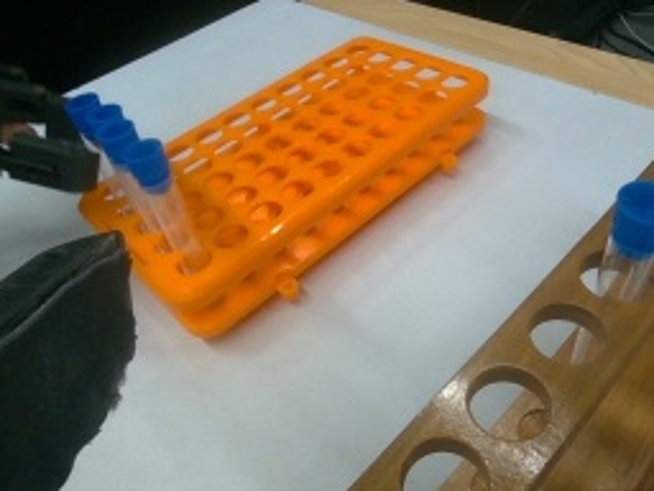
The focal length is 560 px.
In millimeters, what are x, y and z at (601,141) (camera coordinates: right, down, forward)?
(183, -69, 360)

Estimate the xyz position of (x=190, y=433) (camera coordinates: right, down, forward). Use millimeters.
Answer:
(-63, 87, 263)

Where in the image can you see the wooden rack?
[570,364]

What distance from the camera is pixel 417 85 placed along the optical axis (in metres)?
0.357

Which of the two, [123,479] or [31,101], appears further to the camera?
[31,101]

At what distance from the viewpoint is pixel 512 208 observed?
0.330 meters

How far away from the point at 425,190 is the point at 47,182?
216mm

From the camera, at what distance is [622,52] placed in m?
1.609

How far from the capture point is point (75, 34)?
1.032 meters

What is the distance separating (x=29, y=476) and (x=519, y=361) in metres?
0.134

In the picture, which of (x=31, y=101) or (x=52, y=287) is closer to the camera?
(x=52, y=287)

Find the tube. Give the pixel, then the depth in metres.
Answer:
[642,233], 0.145 metres

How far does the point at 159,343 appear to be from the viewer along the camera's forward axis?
0.303 metres

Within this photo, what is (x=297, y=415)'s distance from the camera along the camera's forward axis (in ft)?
0.853

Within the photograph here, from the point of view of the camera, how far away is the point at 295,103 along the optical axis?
0.362 meters

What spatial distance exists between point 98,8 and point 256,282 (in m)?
0.980

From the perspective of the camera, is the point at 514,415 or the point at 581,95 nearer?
the point at 514,415

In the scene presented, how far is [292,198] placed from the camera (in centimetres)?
30.9

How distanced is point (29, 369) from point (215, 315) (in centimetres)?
21.8
